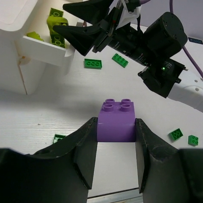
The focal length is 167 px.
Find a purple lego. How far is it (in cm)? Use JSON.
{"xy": [116, 120], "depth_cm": 13.6}
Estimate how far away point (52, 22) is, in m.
0.365
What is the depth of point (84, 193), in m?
0.099
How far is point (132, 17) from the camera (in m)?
0.277
